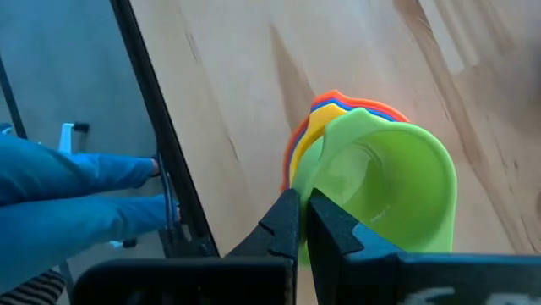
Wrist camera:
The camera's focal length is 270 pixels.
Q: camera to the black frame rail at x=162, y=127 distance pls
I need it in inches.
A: About 11 inches.
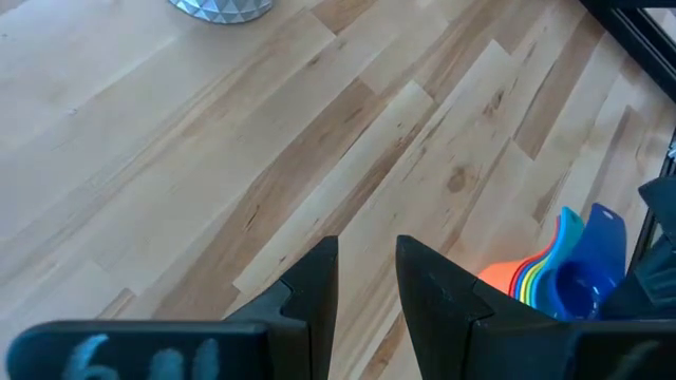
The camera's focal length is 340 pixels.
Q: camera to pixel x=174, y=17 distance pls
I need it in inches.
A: About 12 inches.
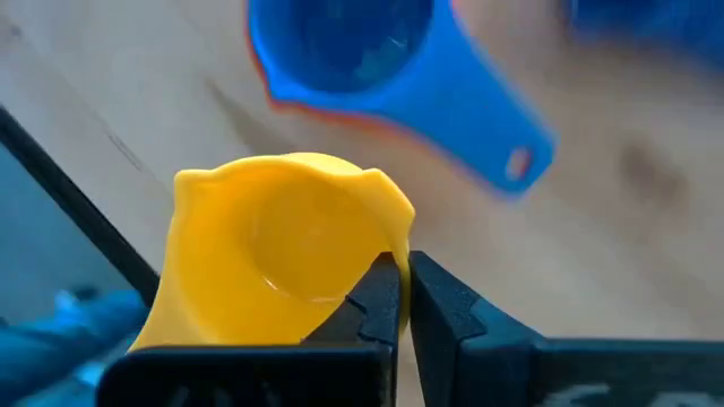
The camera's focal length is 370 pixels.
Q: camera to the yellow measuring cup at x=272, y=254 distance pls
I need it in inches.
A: About 5 inches.
